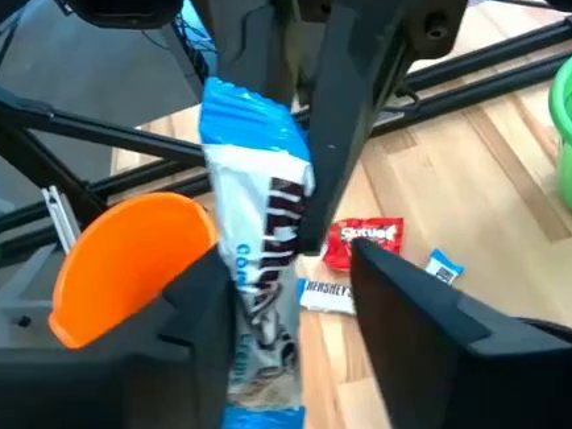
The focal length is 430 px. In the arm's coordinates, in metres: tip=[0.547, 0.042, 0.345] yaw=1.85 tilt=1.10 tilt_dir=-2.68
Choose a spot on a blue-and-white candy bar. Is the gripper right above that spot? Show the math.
Blue-and-white candy bar: pixel (257, 239)
Going straight down, the gripper lands at: (307, 261)
Error right in the image: about -0.005 m
Error up in the image: about -0.009 m, ignoring height (the point only appears above the landing spot because of the viewpoint)
Image right, in the arm's axes = (cos(yaw), sin(yaw)) = (cos(1.85), sin(1.85)) = (-0.276, 0.961)
Image up, in the arm's axes = (-sin(yaw), cos(yaw)) = (-0.961, -0.276)
Move = error right * image right + error up * image up = -0.005 * (-0.276, 0.961) + (-0.009) * (-0.961, -0.276) = (0.010, -0.002) m
Goal = tip + move = (0.547, 0.042) + (0.010, -0.002) = (0.557, 0.040) m
Distance to move = sqrt(0.010^2 + (-0.002)^2) = 0.010 m
Lined up (within 0.02 m)? 0.010 < 0.02, so yes
